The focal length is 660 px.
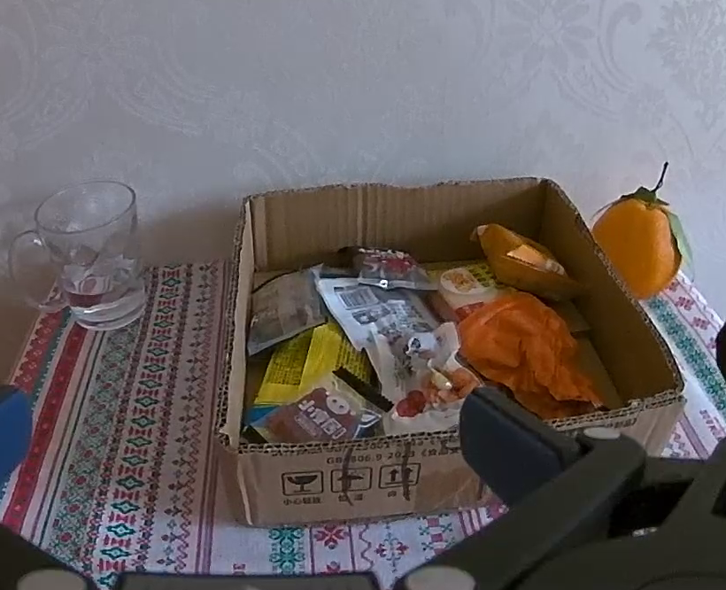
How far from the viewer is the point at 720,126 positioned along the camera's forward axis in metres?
0.552

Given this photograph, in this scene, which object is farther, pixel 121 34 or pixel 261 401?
pixel 121 34

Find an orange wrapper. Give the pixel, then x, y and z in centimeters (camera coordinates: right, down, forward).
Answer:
(525, 350), at (10.4, 3.6, 41.2)

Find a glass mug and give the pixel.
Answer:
(90, 252)

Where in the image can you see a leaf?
[680,238]

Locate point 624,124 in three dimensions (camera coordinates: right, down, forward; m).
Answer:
(0.235, -0.142, 0.537)

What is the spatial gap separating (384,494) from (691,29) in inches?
18.14

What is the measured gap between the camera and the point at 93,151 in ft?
1.589

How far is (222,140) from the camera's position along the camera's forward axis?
0.495 metres

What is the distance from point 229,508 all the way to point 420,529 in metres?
0.104

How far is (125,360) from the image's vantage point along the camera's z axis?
0.456 meters

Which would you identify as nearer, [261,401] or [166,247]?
[261,401]

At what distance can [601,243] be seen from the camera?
52.0 centimetres

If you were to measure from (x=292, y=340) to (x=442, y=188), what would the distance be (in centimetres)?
17.9

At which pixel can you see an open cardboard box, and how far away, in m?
(644,323), 0.386 m

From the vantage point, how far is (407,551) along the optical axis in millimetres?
335

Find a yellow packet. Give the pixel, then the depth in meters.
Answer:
(297,362), 0.411 meters

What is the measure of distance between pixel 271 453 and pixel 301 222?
9.79 inches

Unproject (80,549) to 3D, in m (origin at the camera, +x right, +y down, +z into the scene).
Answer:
(-0.148, 0.143, 0.318)

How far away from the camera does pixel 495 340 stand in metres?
0.423

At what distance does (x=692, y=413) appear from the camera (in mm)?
416

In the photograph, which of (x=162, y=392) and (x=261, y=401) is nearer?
(x=261, y=401)

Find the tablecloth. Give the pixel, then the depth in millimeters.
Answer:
(128, 404), 417 millimeters
